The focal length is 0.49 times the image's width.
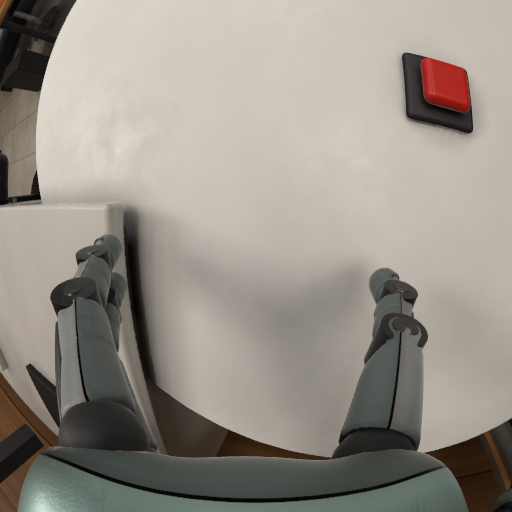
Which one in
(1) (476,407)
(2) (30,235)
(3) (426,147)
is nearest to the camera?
(3) (426,147)

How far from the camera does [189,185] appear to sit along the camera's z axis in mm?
223

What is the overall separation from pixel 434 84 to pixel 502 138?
94 mm

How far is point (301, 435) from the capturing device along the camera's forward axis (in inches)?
10.21

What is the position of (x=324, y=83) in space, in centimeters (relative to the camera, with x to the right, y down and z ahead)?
(5.7, -14.4, 16.9)

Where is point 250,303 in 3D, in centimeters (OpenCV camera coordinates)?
(-0.5, 4.5, 23.3)

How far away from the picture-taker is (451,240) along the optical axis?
168 millimetres

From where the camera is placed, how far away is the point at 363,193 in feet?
0.601

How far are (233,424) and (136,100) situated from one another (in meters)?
0.420

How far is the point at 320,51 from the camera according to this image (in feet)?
0.528

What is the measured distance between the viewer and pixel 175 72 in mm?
199

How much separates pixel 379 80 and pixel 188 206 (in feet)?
0.683

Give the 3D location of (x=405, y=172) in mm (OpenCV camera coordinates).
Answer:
(121, -67, 169)

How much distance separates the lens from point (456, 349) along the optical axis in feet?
0.603

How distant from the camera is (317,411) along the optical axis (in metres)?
0.243

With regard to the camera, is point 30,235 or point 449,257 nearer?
point 449,257

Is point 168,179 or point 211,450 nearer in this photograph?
point 168,179

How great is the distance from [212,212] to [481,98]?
0.282 m

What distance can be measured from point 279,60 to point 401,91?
10.9cm

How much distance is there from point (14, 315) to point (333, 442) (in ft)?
2.123

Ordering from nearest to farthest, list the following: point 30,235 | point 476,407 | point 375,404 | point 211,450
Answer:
point 375,404, point 476,407, point 30,235, point 211,450

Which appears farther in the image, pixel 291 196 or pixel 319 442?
pixel 319 442

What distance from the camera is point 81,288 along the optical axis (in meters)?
0.066
